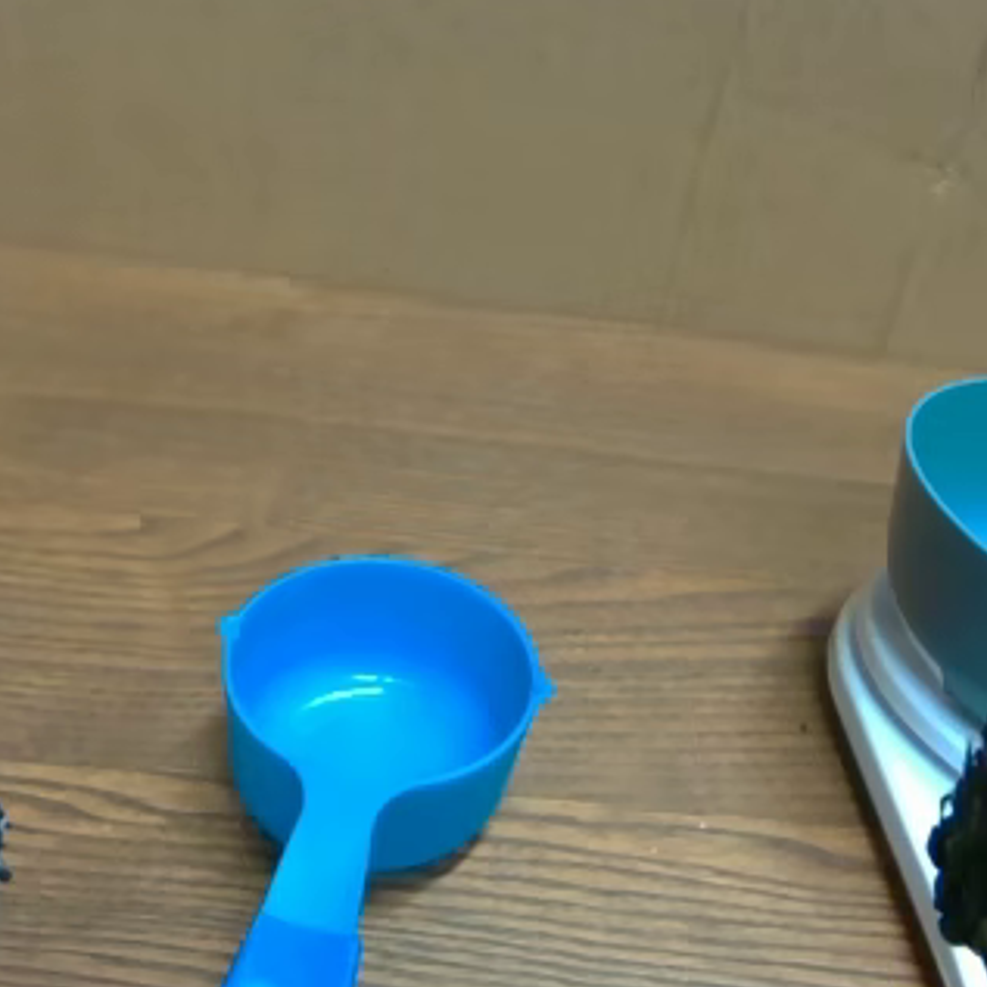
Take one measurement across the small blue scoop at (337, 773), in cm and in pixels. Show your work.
Actual span ≈ 7.2 cm
Edges: (236, 774), (513, 772)
Apparent span = √((513 − 236)² + (774 − 772)²) = 277 px
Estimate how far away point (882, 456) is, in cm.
52.8
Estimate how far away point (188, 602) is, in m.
0.355
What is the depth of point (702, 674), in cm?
36.3
